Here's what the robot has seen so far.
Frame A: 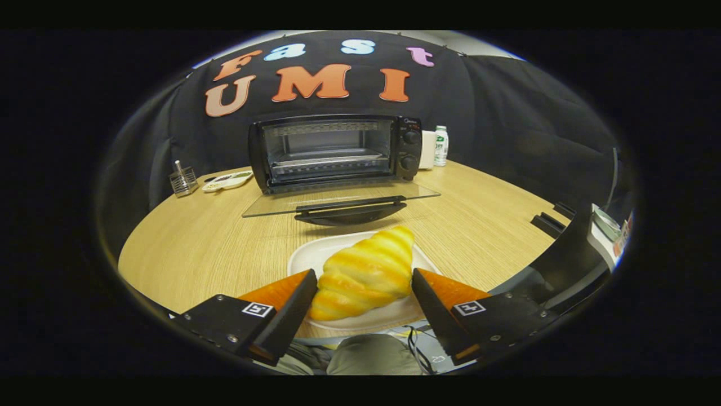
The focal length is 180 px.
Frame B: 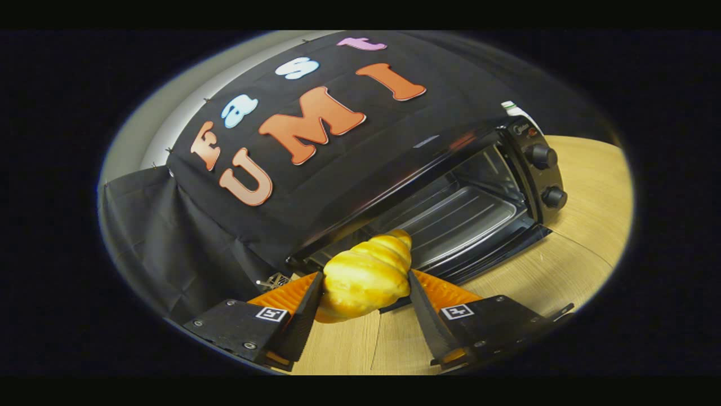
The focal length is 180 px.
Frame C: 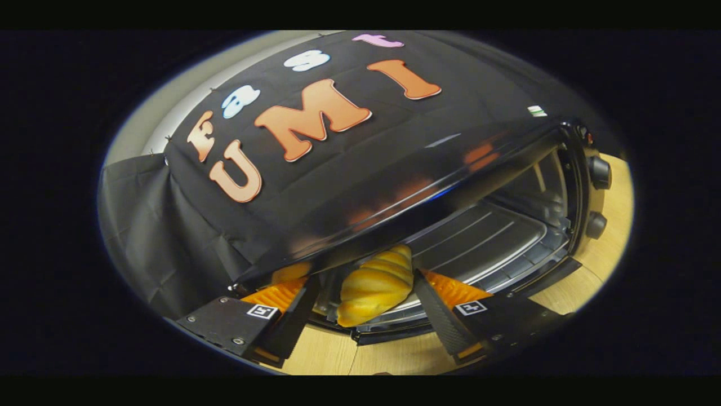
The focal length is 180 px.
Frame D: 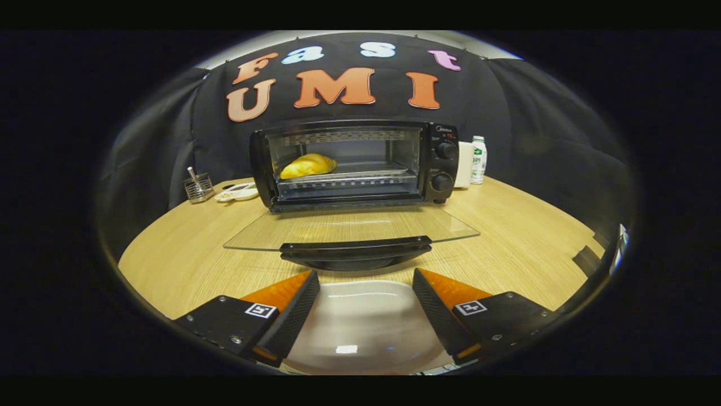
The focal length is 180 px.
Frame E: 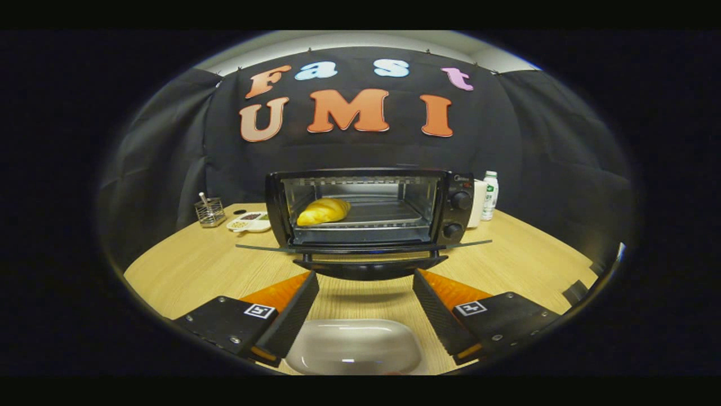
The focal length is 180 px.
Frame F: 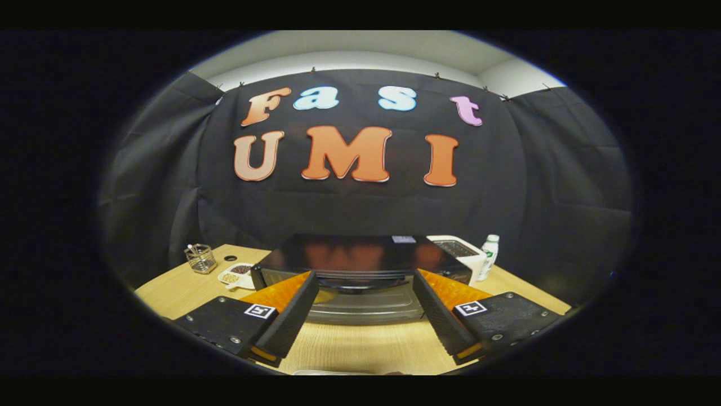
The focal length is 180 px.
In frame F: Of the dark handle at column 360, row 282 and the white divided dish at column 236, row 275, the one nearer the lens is the dark handle.
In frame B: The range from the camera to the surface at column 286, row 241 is 100.5 cm.
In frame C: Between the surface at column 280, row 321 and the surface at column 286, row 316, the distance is 0.7 cm.
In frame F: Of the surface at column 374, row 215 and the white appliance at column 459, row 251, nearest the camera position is the white appliance at column 459, row 251.
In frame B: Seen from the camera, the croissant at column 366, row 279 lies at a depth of 12.4 cm.
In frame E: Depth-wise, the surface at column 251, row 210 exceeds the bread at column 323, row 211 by 35.3 cm.
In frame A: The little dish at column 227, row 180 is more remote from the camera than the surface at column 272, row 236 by 22.8 cm.
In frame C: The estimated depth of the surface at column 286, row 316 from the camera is 8.0 cm.
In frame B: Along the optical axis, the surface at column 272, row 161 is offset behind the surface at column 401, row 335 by 60.2 cm.
